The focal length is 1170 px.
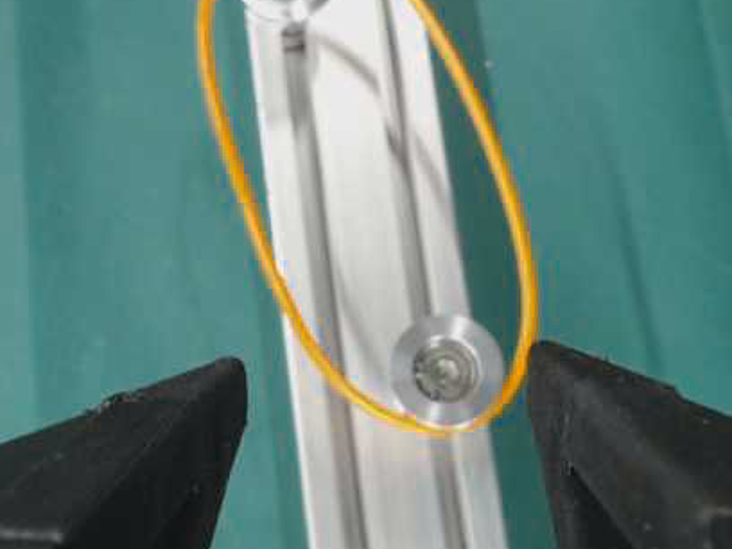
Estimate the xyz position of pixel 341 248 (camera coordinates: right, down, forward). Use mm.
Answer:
(-8, -8, 366)

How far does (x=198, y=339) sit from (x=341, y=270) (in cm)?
5.8

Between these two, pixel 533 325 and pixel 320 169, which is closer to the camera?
pixel 533 325

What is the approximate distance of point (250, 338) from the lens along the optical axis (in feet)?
1.268

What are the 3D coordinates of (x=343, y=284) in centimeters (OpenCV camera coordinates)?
(-0.7, 0.3, 36.3)

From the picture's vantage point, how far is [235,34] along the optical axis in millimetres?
414

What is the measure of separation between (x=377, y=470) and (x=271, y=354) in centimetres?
6.1

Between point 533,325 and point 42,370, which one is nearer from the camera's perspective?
point 533,325

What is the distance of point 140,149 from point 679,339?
0.194m

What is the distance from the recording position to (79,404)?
38.1cm

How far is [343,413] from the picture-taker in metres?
0.351

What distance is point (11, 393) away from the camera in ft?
1.249

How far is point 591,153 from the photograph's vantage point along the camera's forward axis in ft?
1.328

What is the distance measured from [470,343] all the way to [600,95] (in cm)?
13.5

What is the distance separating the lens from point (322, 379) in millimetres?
353

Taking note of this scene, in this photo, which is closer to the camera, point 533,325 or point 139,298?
point 533,325

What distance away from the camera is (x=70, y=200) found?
0.400m

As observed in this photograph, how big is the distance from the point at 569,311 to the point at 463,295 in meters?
0.047

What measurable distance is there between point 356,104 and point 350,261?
0.053 metres

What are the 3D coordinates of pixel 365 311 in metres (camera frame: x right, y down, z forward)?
(0.000, 0.011, 0.360)

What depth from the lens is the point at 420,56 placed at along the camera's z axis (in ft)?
1.271
